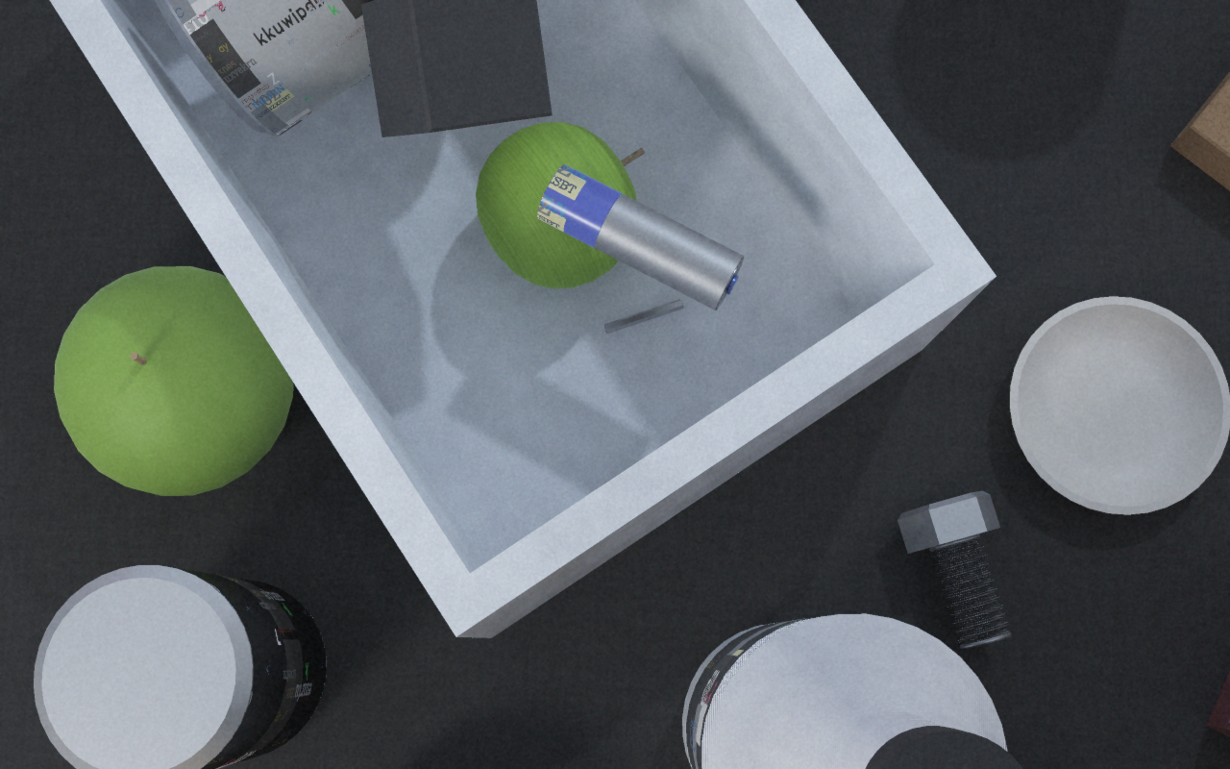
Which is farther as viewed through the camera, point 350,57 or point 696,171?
point 696,171

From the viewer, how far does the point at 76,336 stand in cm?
52.5

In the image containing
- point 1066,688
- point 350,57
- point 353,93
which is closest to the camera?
point 350,57

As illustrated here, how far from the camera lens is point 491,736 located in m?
0.568

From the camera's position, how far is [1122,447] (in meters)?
0.580

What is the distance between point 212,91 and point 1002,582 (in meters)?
0.365

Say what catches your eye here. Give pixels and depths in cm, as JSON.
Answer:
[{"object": "can", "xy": [176, 670], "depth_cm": 45.2}, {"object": "bowl", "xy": [1119, 405], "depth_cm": 58.3}]

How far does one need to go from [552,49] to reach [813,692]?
335 millimetres

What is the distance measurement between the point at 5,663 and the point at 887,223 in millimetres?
365

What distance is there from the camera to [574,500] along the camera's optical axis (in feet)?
1.900

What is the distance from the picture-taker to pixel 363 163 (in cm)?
60.2

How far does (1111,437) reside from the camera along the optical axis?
58.0cm

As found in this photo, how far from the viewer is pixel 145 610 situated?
455 millimetres

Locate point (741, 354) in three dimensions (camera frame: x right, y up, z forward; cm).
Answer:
(4.9, 1.2, 58.8)

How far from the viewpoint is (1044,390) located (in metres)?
0.583

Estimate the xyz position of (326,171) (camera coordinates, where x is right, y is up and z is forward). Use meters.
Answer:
(-0.115, 0.084, 0.602)

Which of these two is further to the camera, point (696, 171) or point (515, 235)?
point (696, 171)

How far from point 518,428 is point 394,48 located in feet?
0.530
